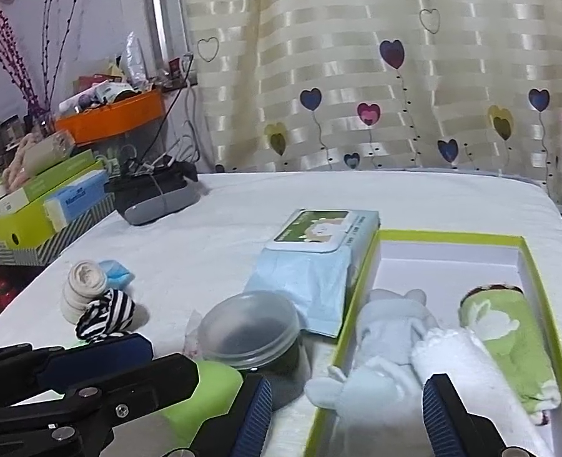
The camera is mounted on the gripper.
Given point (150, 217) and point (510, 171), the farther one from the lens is point (510, 171).
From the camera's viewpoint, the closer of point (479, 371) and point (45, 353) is point (45, 353).
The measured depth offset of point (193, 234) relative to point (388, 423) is 36 centimetres.
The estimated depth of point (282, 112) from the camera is 79 centimetres.
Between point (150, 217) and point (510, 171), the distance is 71 centimetres.
